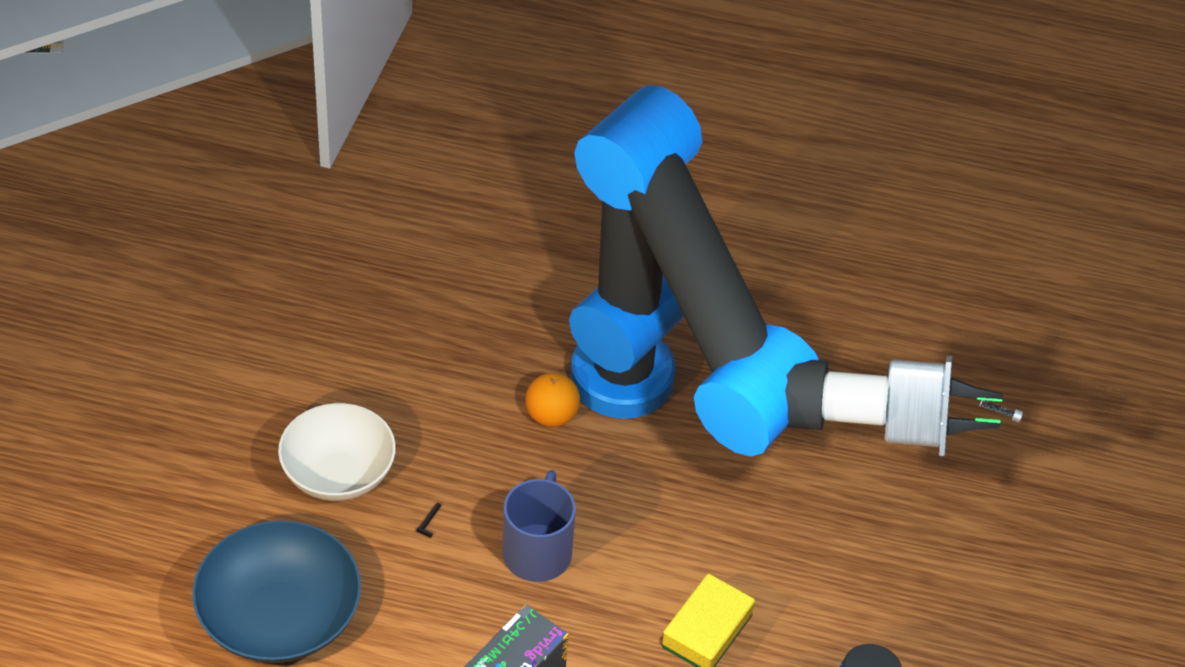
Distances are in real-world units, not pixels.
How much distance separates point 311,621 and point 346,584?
5.8 cm

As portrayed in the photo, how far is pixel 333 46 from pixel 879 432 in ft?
2.810

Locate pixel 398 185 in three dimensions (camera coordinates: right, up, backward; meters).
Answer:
(-0.261, 0.198, -2.940)

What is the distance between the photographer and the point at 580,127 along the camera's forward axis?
3031 mm

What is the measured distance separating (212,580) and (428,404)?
36.8cm

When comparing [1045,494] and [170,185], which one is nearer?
[1045,494]

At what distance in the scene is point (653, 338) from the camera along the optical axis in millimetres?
2614

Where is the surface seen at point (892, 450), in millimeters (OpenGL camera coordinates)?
(368, -144, -2685)

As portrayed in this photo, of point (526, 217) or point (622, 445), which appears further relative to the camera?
point (526, 217)

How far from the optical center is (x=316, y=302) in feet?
9.174

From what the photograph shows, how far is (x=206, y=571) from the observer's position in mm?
2477

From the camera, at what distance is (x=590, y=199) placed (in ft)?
9.649

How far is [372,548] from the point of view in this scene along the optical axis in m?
2.551

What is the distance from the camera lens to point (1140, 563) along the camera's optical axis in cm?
259.3

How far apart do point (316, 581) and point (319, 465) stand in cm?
16.9

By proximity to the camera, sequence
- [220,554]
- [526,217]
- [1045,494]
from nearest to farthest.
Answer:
[220,554], [1045,494], [526,217]

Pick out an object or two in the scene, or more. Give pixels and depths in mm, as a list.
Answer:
- sponge [708, 623]: 2468 mm
- bowl [276, 591]: 2501 mm

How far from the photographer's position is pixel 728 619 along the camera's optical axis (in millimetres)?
2473
